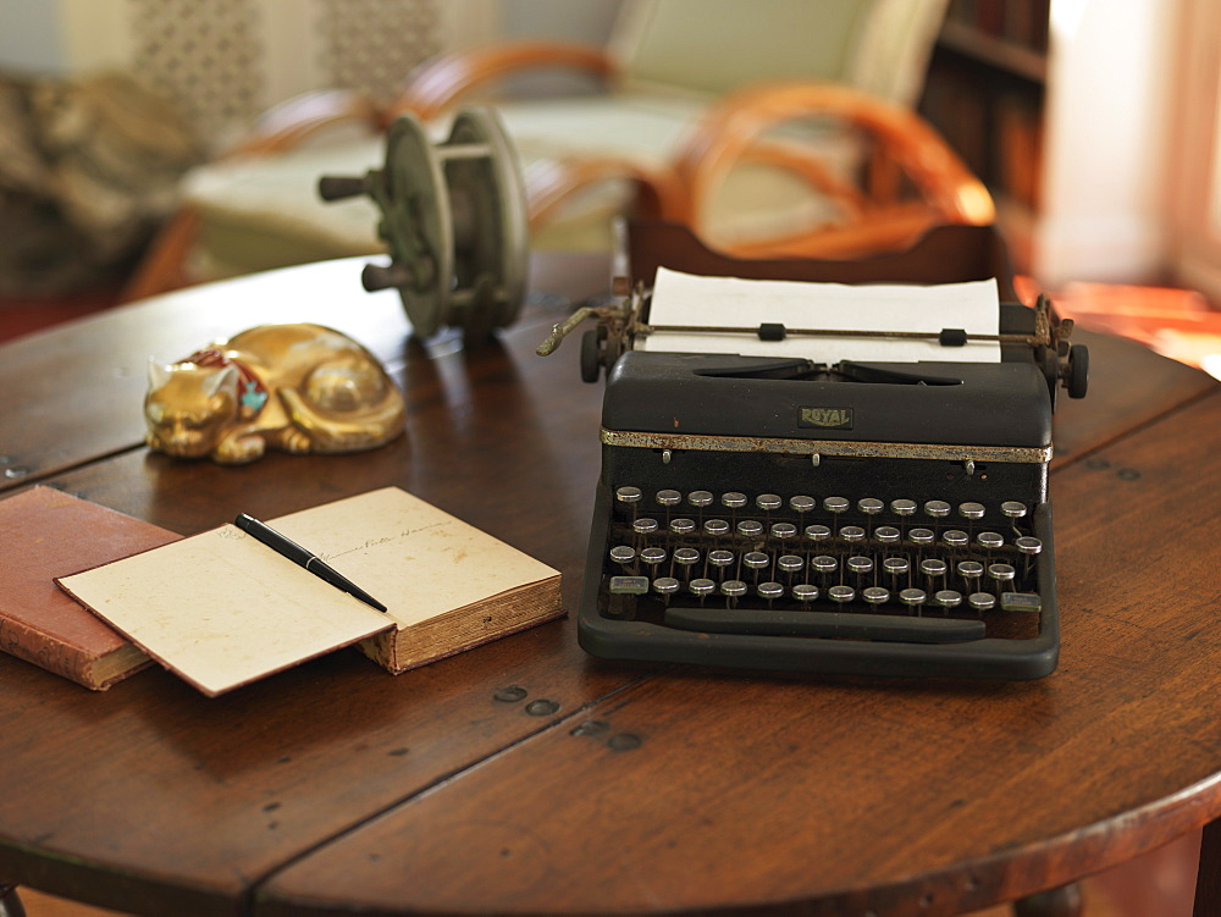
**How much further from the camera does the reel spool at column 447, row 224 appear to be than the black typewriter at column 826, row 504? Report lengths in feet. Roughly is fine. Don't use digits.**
One foot

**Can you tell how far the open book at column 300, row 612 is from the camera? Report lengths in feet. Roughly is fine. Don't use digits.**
Four feet

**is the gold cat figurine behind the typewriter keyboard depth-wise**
Yes

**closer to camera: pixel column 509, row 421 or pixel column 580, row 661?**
Pixel column 580, row 661

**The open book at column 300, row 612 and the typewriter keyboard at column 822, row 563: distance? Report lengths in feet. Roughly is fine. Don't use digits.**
One foot

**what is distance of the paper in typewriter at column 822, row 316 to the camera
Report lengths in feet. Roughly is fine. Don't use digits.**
Four feet

